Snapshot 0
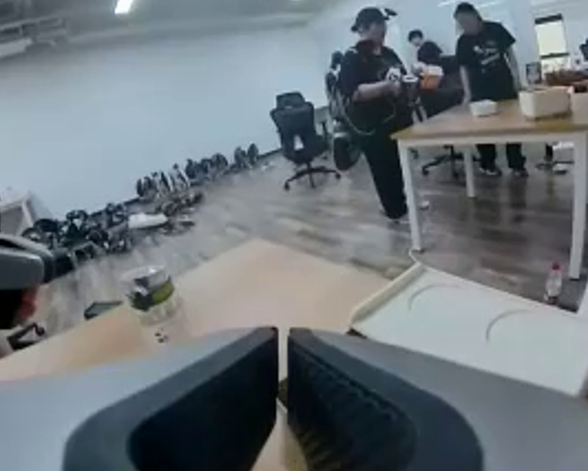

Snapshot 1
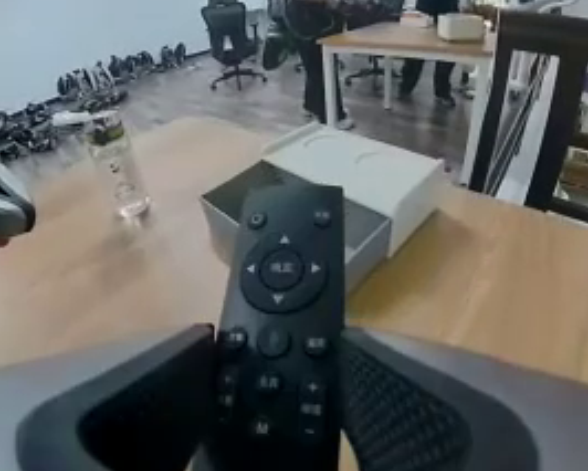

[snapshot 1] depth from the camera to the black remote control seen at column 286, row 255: 0.12 meters.
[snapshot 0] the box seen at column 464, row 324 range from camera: 0.34 meters.
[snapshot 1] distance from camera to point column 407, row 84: 2.97 meters.
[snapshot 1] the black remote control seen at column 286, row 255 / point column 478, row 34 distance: 1.88 meters.
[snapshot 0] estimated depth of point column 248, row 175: 5.18 meters.
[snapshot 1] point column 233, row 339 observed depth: 0.11 meters.
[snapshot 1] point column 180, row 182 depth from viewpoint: 0.60 meters.
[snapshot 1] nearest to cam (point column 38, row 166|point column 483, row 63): Point column 483, row 63.
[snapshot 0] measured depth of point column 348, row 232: 2.52 meters.
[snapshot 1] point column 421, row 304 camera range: 0.37 meters.
